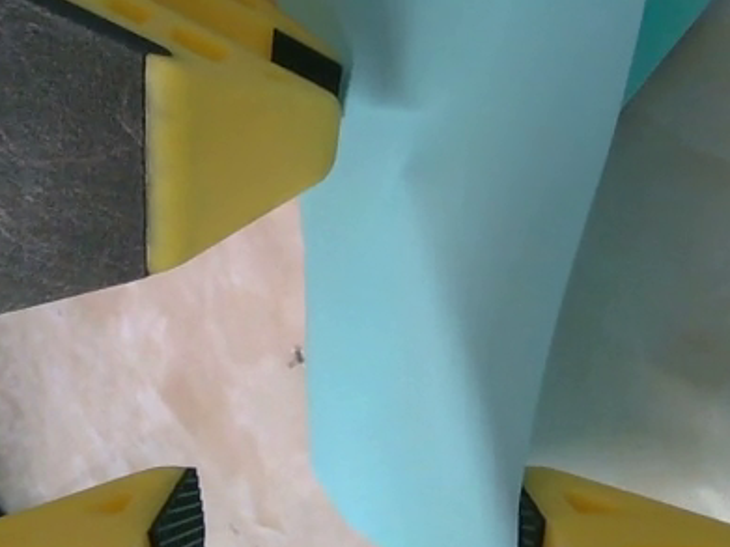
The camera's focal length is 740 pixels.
The estimated depth of the spot at pixel (180, 514) from the camera is 8.6 centimeters.
The spot at pixel (105, 15) has a depth from the camera of 10.3 centimeters.
The nearer to the camera, of the spot at pixel (654, 482) and the spot at pixel (346, 256), is the spot at pixel (654, 482).
